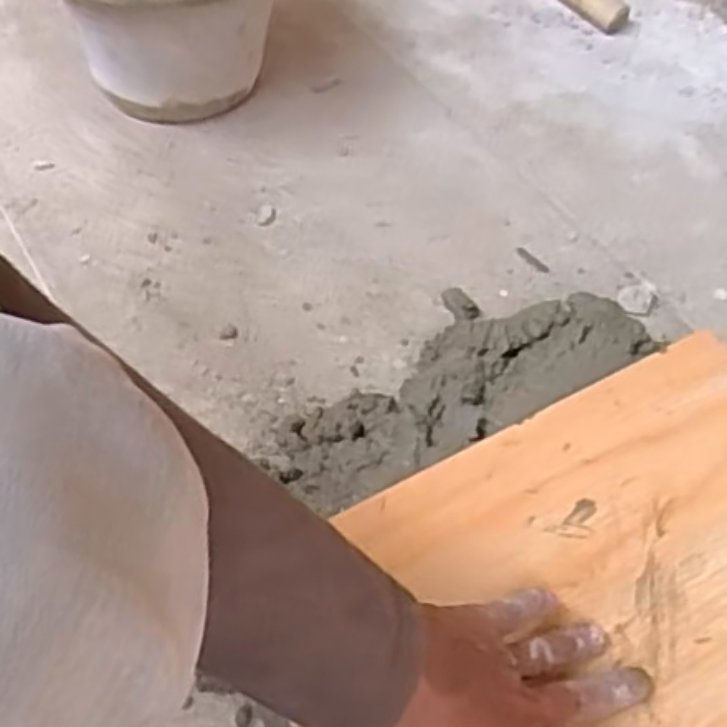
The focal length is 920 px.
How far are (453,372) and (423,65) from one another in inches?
16.20

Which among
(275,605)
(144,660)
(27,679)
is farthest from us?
(275,605)

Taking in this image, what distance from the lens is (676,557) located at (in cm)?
57.1

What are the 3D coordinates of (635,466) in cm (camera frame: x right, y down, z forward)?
(17.3, 6.6, 61.0)

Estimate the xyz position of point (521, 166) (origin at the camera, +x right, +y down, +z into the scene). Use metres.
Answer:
(0.140, -0.178, 0.846)

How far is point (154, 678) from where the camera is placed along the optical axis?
190 mm

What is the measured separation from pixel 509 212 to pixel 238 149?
24.9cm

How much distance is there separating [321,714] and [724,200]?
633mm

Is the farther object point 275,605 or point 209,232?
point 209,232

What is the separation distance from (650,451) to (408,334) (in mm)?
196

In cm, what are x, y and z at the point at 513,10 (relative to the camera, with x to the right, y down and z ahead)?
(15.6, -37.4, 99.3)

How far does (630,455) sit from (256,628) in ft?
1.146

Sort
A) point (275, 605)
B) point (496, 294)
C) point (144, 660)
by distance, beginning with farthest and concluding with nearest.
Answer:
point (496, 294), point (275, 605), point (144, 660)

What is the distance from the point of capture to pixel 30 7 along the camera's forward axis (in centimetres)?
96.7

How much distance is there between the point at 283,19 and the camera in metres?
0.960

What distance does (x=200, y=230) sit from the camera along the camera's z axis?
77.0 cm

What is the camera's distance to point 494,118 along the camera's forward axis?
2.912ft

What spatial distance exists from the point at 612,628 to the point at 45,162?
62.4cm

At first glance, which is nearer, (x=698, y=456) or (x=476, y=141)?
(x=698, y=456)

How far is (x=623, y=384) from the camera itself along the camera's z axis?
65.1 cm

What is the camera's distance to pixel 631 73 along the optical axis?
93.7 centimetres

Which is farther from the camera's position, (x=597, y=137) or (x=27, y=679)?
(x=597, y=137)

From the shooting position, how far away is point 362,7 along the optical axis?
0.989 meters
